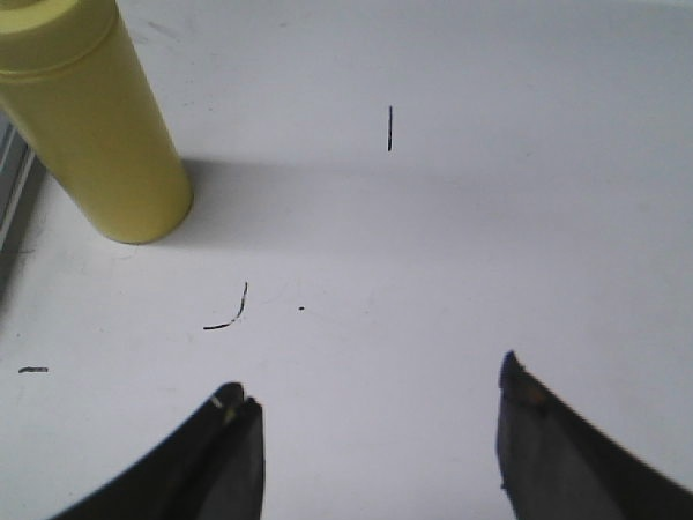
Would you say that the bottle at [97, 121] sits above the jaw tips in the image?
yes
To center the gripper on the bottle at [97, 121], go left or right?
left
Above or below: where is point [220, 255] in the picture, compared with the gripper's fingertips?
above
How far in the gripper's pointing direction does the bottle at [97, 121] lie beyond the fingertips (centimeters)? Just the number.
15.8
